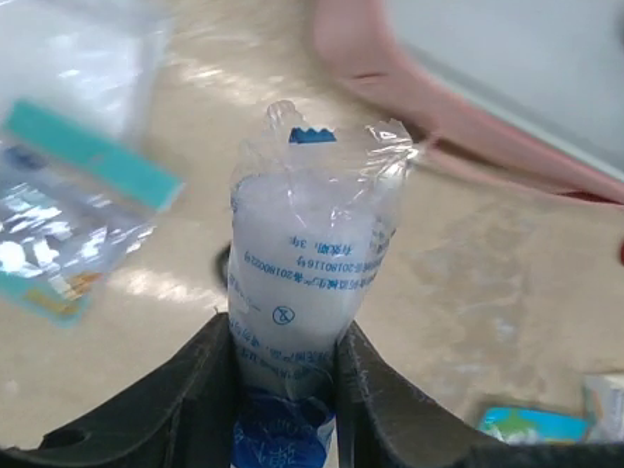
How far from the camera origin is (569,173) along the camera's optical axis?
0.871ft

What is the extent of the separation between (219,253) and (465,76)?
171mm

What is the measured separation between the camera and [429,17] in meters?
0.30

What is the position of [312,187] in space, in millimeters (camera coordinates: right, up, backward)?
(0, 9, -110)

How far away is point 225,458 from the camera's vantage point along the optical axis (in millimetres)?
112

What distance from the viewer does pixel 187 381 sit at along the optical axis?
95mm

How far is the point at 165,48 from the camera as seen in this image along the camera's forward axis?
26.5cm

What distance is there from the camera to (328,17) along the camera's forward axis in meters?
0.26

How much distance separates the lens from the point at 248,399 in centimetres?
12.9

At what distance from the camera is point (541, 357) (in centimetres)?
38.5

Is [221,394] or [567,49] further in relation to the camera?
[567,49]

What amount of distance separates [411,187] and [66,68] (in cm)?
19.1

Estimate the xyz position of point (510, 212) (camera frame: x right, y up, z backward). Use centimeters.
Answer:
(12.7, 1.3, -34.9)

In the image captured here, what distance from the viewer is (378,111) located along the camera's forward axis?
305 mm

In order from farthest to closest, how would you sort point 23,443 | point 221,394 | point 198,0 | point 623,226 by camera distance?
point 623,226, point 23,443, point 198,0, point 221,394

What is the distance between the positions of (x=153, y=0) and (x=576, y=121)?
259 millimetres

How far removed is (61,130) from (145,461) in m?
0.21

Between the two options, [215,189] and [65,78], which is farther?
[215,189]

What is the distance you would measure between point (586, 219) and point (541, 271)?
4.7 centimetres

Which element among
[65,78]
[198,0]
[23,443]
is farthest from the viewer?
[23,443]

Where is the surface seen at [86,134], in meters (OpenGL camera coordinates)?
(-0.099, 0.044, -0.239)

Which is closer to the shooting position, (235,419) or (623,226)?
(235,419)

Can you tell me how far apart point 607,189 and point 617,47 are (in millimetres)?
125
